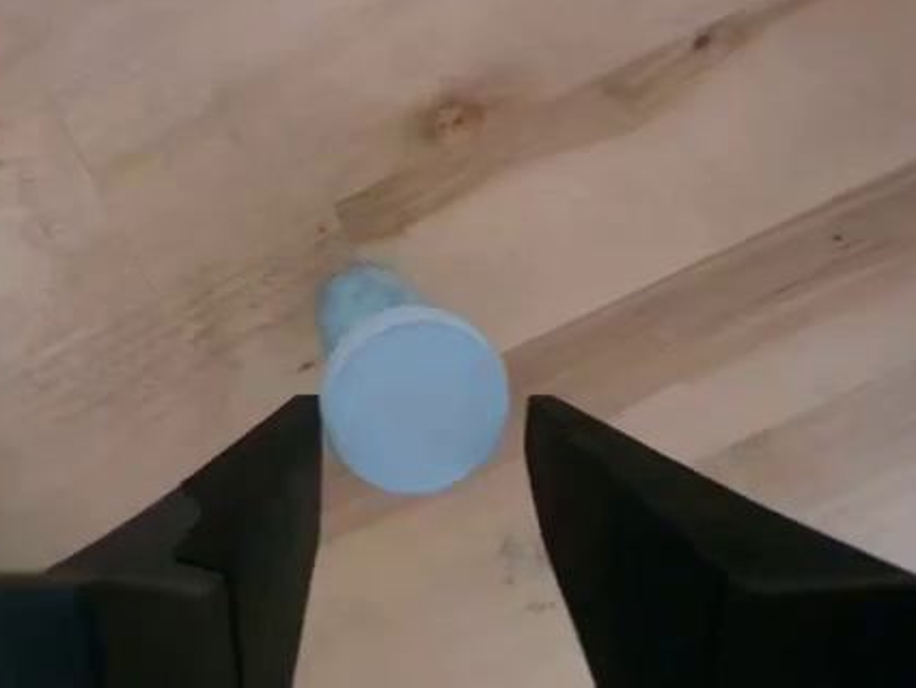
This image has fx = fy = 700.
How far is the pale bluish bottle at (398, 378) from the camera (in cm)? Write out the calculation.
True size ≈ 2.2 cm
Edge pixels: (324, 378), (505, 378)
Size in pixels = 505 − 324 = 181 px
Distance = focal length × true size ÷ size in pixels = 700 × 2.2 ÷ 181 = 8.5 cm
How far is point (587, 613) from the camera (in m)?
0.082
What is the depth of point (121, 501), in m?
0.158
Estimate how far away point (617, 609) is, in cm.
7.5
